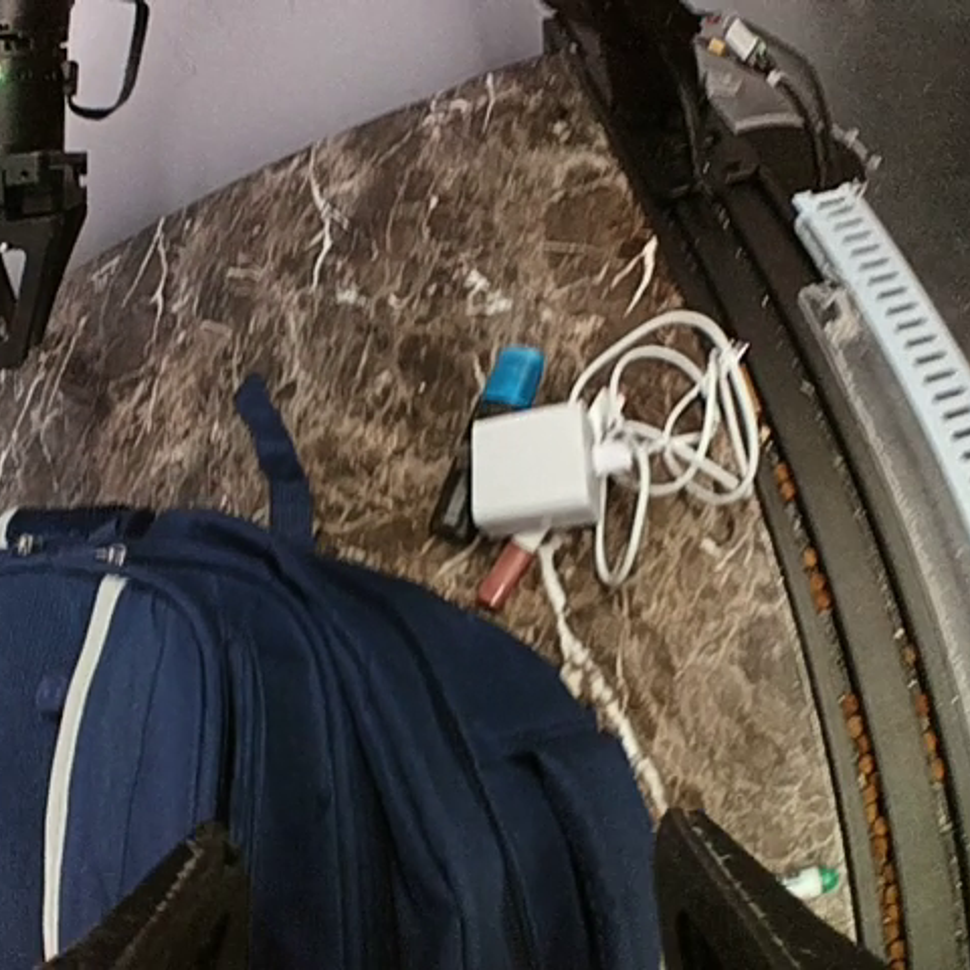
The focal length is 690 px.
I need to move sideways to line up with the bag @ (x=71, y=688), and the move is 0.111m left.
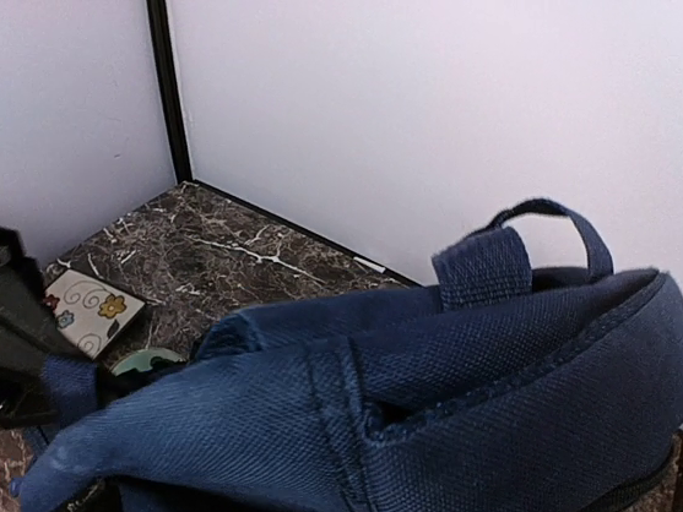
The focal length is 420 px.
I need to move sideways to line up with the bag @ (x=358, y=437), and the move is 0.010m right.
